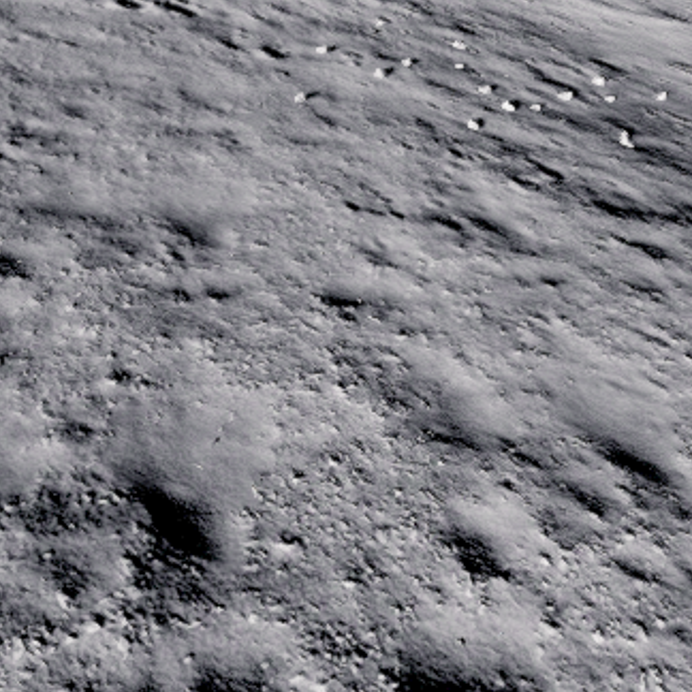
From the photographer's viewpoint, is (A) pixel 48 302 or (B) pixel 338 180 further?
(B) pixel 338 180

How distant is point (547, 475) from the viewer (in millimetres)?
6392

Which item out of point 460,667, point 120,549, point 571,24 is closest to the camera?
point 460,667

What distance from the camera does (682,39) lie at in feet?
62.9

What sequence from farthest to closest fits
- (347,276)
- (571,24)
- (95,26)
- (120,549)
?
1. (571,24)
2. (95,26)
3. (347,276)
4. (120,549)

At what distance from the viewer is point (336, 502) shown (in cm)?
608

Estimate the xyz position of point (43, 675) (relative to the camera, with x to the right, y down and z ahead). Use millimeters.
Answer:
(-1808, 1956, 5029)

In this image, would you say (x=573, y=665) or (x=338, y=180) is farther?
(x=338, y=180)

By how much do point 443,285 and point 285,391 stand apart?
258 centimetres

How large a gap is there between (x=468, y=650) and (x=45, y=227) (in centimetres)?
666

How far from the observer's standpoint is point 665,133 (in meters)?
13.0

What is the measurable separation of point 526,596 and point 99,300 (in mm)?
5163

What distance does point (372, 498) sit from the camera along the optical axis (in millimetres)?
6124

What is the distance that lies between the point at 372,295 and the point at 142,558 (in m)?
3.73

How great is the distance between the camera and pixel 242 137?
10912 mm

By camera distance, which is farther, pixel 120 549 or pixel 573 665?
pixel 120 549

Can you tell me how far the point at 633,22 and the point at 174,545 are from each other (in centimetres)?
2159

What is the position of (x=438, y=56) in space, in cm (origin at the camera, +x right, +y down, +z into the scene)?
(217, -681, 1500)

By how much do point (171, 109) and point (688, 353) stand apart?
885cm

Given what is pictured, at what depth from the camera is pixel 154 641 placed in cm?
521

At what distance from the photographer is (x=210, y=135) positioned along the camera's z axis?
10.9 metres

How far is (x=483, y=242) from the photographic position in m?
9.22

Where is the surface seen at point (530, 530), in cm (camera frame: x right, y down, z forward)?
(159, 150, 597)
